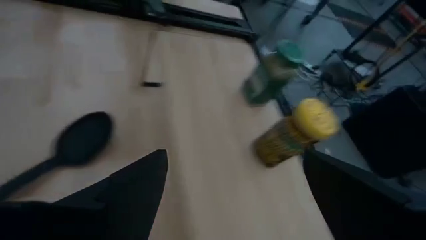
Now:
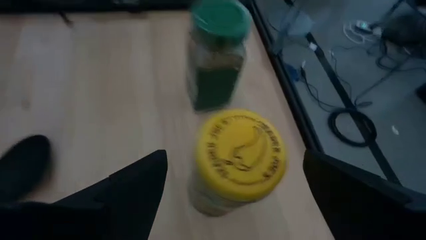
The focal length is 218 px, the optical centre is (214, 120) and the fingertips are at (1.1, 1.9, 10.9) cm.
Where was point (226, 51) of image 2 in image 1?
[289, 70]
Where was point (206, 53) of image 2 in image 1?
[279, 70]
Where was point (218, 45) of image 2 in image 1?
[286, 66]
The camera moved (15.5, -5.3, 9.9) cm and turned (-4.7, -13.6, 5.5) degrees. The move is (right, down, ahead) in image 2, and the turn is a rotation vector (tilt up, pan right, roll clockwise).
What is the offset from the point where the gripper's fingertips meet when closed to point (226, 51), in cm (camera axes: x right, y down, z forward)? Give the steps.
Same point in image 1: (289, 70)
Lens distortion: small
Corrected for the turn = (289, 70) rotated by (4.7, 13.6, -5.5) degrees = (349, 33)
Shift in x = 349 − 226 = 123 px
Pixels from centre = 349 − 214 = 135 px
Depth = (focal length × move right − pixels from centre × move ahead) ÷ shift = (218 × 15.5 − 135 × 9.9) ÷ 123 = (3379 − 1336.5) ÷ 123 = 2042.5 ÷ 123 = 16.6 cm
Right of the camera = (x − centre x) × depth ÷ focal length = (226 − 214) × 16.6 ÷ 218 = 0.9 cm
Down from the camera = (y − centre y) × depth ÷ focal length = (51 − 120) × 16.6 ÷ 218 = -5.3 cm
From the fingertips = (right, down, depth) − fingertips = (0.9, -5.3, 16.6) − (1.1, 1.9, 10.9) = (-0.2, -7.2, 5.7) cm
Would the fingertips close on that exact spot? no
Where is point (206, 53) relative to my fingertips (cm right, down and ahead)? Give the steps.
Same point in image 1: (279, 70)
Lens distortion: small
Corrected for the turn = (279, 70) rotated by (4.7, 13.6, -5.5) degrees = (336, 35)
Shift in x = 336 − 206 = 130 px
Pixels from centre = 336 − 214 = 122 px
Depth = (focal length × move right − pixels from centre × move ahead) ÷ shift = (218 × 15.5 − 122 × 9.9) ÷ 130 = (3379 − 1207.8) ÷ 130 = 2171.2 ÷ 130 = 16.7 cm
Right of the camera = (x − centre x) × depth ÷ focal length = (206 − 214) × 16.7 ÷ 218 = -0.6 cm
Down from the camera = (y − centre y) × depth ÷ focal length = (53 − 120) × 16.7 ÷ 218 = -5.1 cm
From the fingertips = (right, down, depth) − fingertips = (-0.6, -5.1, 16.7) − (1.1, 1.9, 10.9) = (-1.7, -7.0, 5.8) cm
Would the fingertips close on that exact spot? no
